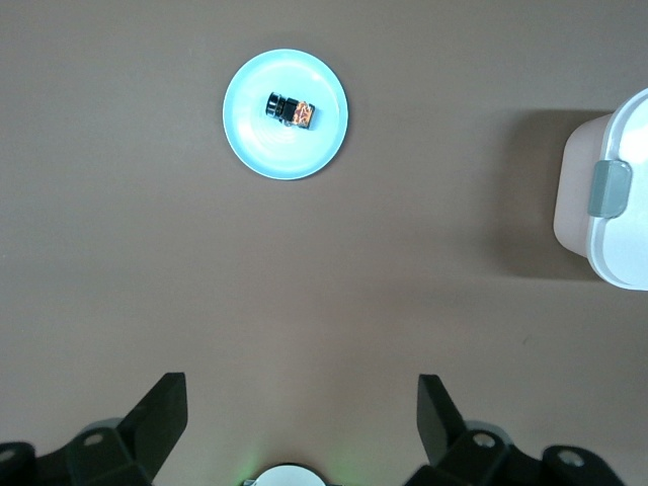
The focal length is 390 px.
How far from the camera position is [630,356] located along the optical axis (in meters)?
0.643

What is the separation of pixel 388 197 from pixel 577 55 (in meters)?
0.338

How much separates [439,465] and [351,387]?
0.609m

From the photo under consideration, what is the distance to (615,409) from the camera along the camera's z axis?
2.170 feet

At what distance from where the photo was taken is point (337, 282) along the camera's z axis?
2.095 ft

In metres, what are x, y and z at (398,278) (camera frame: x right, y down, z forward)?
(0.115, 0.051, 0.633)

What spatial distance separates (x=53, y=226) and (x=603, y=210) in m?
0.792

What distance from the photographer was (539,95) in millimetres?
574

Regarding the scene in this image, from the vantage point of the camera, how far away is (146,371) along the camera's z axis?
2.232ft

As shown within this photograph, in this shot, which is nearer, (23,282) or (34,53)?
(34,53)

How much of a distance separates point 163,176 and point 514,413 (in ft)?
2.317

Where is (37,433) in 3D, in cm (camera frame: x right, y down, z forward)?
(-52.8, 34.1, 71.2)

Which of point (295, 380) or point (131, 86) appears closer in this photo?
point (131, 86)

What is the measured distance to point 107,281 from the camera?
65.3 cm

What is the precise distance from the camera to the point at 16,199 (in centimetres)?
63.3

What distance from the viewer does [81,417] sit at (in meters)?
0.703

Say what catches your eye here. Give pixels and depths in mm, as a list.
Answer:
- box (613, 203): 447 mm
